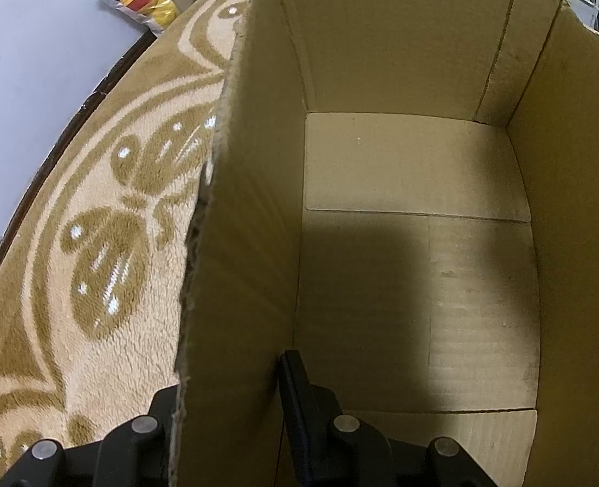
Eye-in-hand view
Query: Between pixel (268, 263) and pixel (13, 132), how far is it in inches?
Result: Around 40.2 inches, point to point.
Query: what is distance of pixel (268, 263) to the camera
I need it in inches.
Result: Estimated at 4.0 inches.
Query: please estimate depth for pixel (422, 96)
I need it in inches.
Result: Pixel (422, 96) sits about 6.8 inches away.
